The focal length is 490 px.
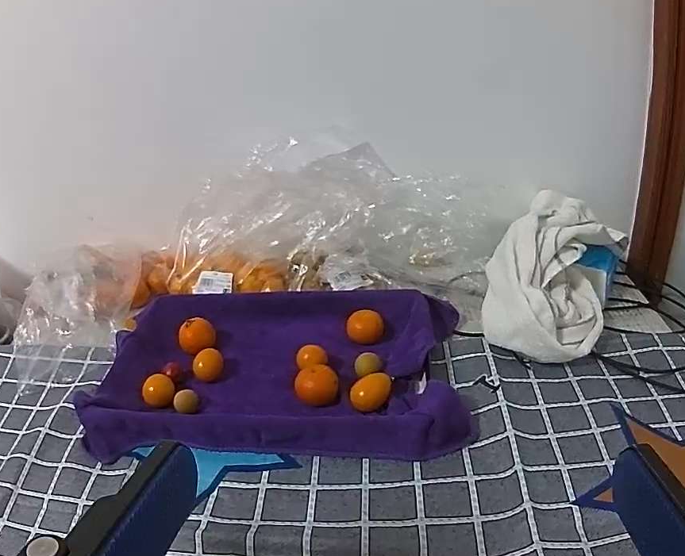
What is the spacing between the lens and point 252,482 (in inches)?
15.10

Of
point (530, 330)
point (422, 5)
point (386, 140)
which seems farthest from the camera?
point (386, 140)

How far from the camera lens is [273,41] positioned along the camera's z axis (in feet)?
1.939

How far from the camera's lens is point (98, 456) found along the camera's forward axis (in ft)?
1.325

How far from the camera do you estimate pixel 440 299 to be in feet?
1.818

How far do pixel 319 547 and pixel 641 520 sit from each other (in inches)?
11.47

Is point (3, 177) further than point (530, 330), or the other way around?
point (3, 177)

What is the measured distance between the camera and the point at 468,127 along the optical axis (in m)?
0.637

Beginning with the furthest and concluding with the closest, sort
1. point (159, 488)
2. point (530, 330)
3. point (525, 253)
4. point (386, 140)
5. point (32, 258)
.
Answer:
point (32, 258) > point (386, 140) > point (525, 253) > point (530, 330) > point (159, 488)

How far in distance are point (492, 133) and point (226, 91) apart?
1.216 feet

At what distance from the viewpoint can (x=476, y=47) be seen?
584mm

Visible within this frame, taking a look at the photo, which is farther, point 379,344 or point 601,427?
point 379,344

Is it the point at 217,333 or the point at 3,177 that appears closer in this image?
the point at 217,333

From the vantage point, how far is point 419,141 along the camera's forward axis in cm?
65.0

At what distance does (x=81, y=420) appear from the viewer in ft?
1.335

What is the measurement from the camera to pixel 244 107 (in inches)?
24.98

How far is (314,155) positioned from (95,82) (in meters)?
0.353

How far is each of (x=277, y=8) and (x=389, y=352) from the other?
1.505 feet

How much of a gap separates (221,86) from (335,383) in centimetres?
42.9

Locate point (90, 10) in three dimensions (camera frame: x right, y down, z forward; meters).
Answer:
(-0.376, -0.385, 0.562)

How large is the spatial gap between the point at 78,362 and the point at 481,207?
0.550m

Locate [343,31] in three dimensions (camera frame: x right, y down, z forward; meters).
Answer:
(-0.007, -0.323, 0.583)

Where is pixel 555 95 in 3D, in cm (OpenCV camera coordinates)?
(28.9, -26.1, 60.5)
